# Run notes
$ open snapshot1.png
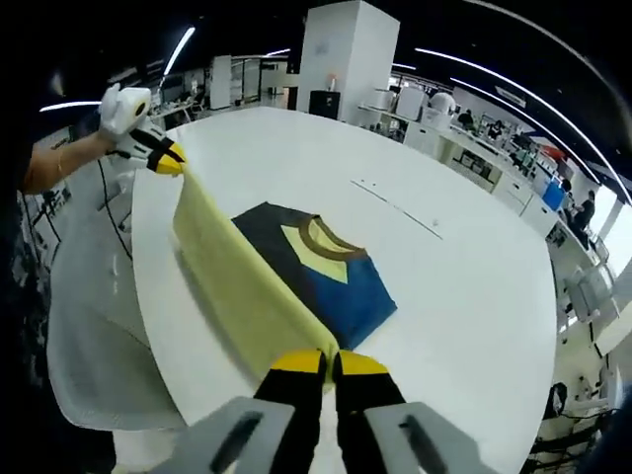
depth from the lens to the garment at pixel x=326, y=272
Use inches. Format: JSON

{"estimate_in": 12.7}

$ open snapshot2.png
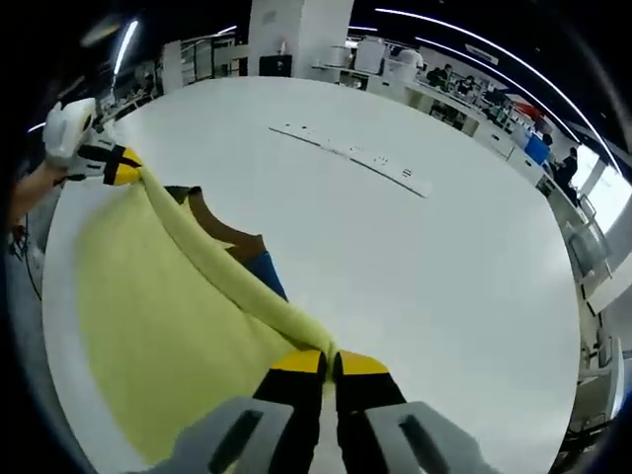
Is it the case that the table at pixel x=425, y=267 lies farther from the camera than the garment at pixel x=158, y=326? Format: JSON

{"estimate": true}

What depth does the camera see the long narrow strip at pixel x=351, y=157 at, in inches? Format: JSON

{"estimate_in": 10.9}

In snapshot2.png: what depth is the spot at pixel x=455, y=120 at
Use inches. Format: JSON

{"estimate_in": 116.5}

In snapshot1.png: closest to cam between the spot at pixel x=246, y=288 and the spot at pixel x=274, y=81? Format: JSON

{"estimate": "spot at pixel x=246, y=288"}

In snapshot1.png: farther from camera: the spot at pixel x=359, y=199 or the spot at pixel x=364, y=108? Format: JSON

{"estimate": "spot at pixel x=364, y=108"}

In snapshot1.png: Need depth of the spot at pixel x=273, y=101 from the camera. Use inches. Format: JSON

{"estimate_in": 162.6}

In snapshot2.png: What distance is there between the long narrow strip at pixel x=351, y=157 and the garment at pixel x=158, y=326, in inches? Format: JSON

{"estimate_in": 11.8}

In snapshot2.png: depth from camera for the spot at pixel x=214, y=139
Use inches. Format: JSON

{"estimate_in": 11.5}

